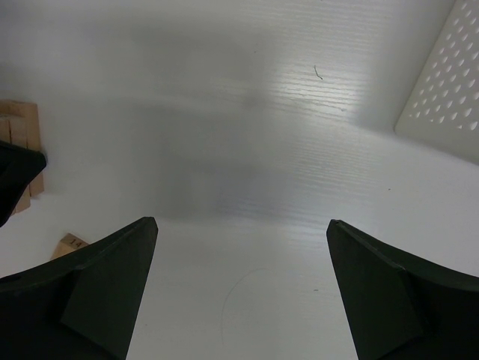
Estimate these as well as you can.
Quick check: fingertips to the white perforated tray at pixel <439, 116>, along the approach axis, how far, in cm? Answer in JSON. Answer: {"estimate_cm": 6.2}
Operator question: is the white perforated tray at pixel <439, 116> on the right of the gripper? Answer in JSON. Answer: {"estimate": true}
